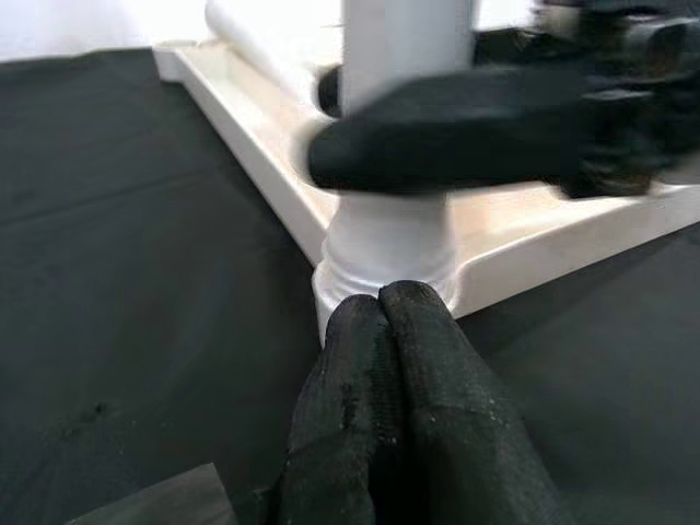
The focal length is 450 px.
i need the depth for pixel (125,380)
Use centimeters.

I'd say 16.0 centimeters.

